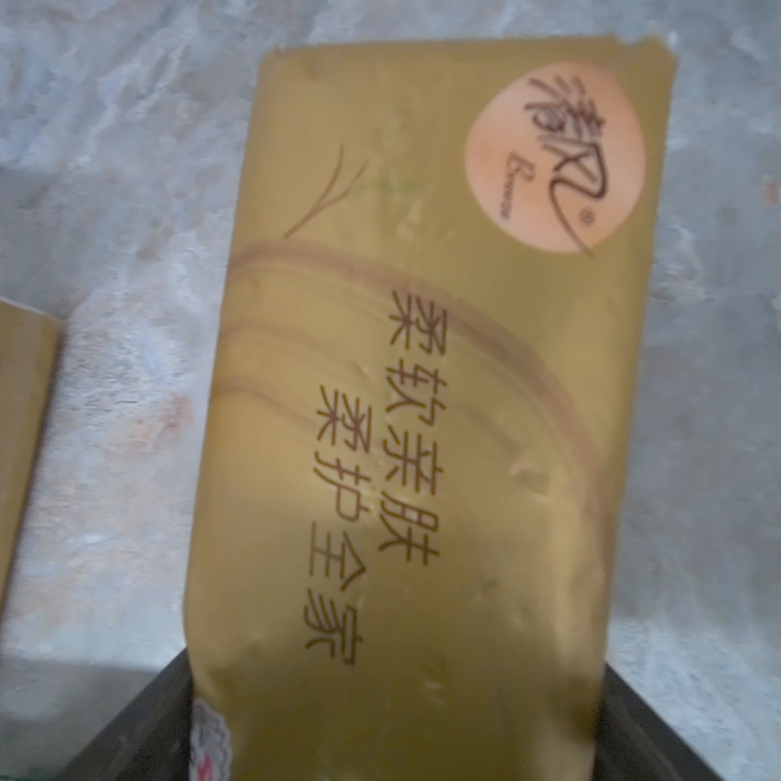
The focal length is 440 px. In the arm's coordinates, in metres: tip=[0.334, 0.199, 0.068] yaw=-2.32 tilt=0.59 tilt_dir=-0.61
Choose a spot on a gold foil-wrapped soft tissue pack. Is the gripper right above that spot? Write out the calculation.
Gold foil-wrapped soft tissue pack: pixel (375, 174)
Going straight down, the gripper lands at: (403, 589)
Error right in the picture ≈ -0.001 m
Error up in the picture ≈ 0.083 m
Picture right, in the arm's axes = (cos(yaw), sin(yaw)) = (cos(-2.32), sin(-2.32)) = (-0.681, -0.732)
Picture up, in the arm's axes = (-sin(yaw), cos(yaw)) = (0.732, -0.681)
Move = error right · picture right + error up · picture up = -0.001 · (-0.681, -0.732) + 0.083 · (0.732, -0.681) = (0.061, -0.056) m
New position = tip + move = (0.334, 0.199) + (0.061, -0.056) = (0.395, 0.143) m
Length of the move = √(0.061² + (-0.056)²) = 0.083 m
Lined up (within 0.02 m)? 0.083 ≥ 0.02, so no
